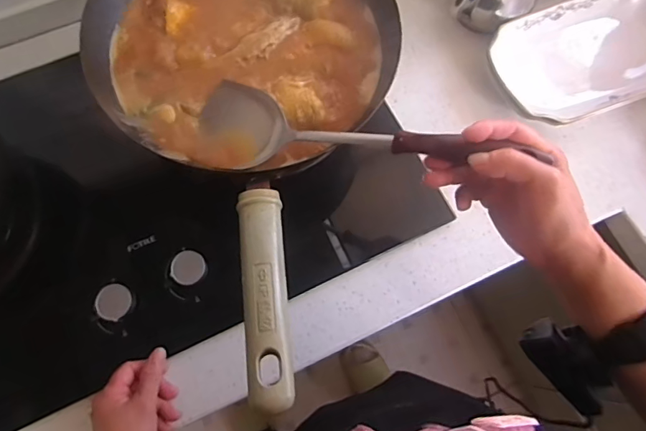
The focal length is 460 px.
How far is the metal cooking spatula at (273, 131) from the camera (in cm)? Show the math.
Opposite edges: (214, 91), (552, 163)
True size ≈ 32.4 cm
Size in the image = √((552 - 214)² + (163 - 91)²) = 346 px
Depth = focal length · true size / size in the image = 460 · 32.4 / 346 = 43.1 cm
